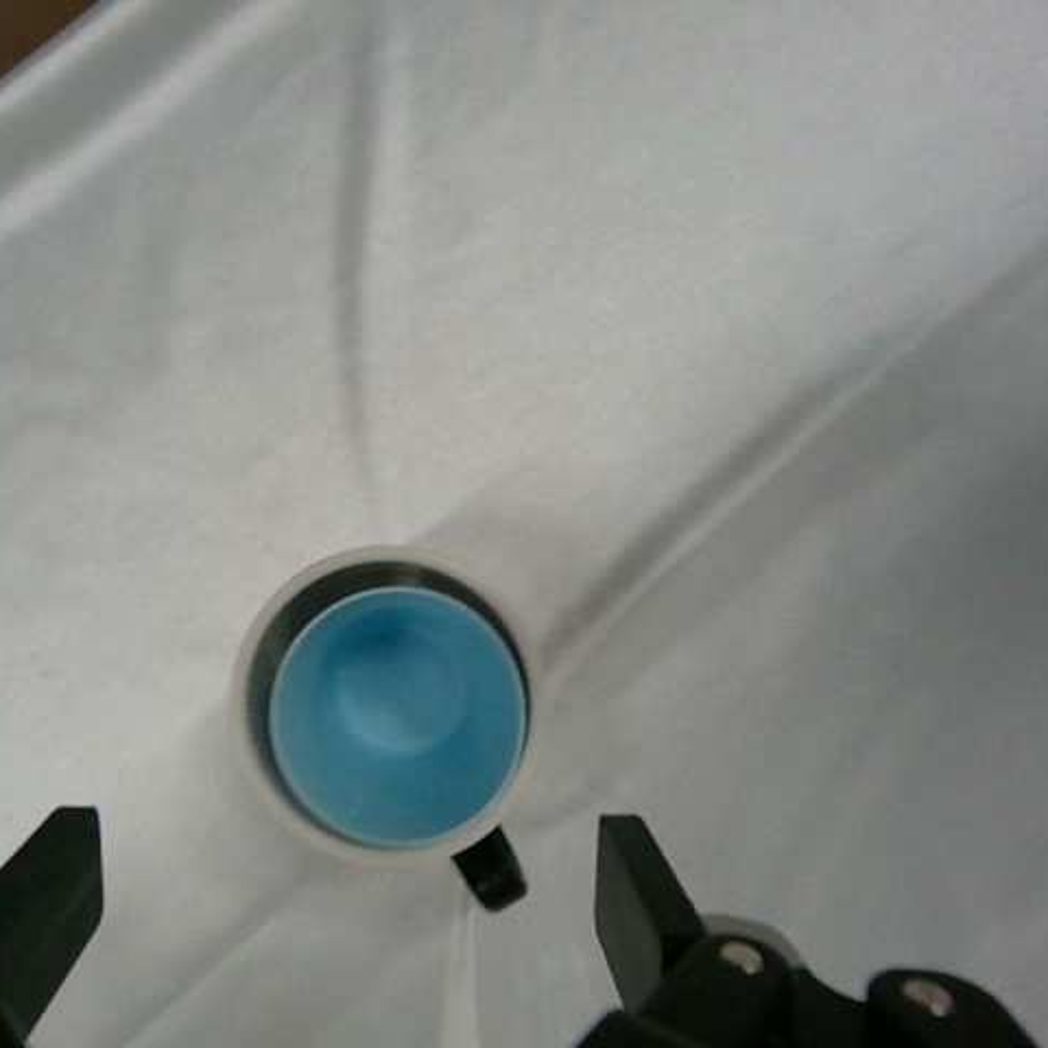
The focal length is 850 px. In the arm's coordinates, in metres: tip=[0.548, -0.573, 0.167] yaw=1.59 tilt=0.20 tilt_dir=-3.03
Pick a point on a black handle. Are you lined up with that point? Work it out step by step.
Black handle: at (490, 876)
Spot straight below the gripper: (378, 769)
Error right in the picture: about 0.033 m
Error up in the picture: about -0.035 m
Picture right, in the arm's axes = (cos(yaw), sin(yaw)) = (cos(1.59), sin(1.59)) = (-0.019, 1.000)
Picture up, in the arm's axes = (-sin(yaw), cos(yaw)) = (-1.000, -0.019)
Move = error right * picture right + error up * picture up = 0.033 * (-0.019, 1.000) + (-0.035) * (-1.000, -0.019) = (0.034, 0.034) m
Target = tip + move = (0.548, -0.573) + (0.034, 0.034) = (0.582, -0.539) m
Length of the move = sqrt(0.034^2 + 0.034^2) = 0.048 m
Lined up (within 0.02 m)? 0.048 >= 0.02, so no
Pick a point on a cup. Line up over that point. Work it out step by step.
Cup: at (398, 723)
Spot straight below the gripper: (378, 769)
Error right in the picture: about 0.006 m
Error up in the picture: about 0.013 m
Picture right, in the arm's axes = (cos(yaw), sin(yaw)) = (cos(1.59), sin(1.59)) = (-0.019, 1.000)
Picture up, in the arm's axes = (-sin(yaw), cos(yaw)) = (-1.000, -0.019)
Move = error right * picture right + error up * picture up = 0.006 * (-0.019, 1.000) + 0.013 * (-1.000, -0.019) = (-0.013, 0.006) m
Target = tip + move = (0.548, -0.573) + (-0.013, 0.006) = (0.535, -0.567) m
Length of the move = sqrt((-0.013)^2 + 0.006^2) = 0.014 m
Lined up before the move (within 0.02 m)? 0.014 < 0.02, so yes
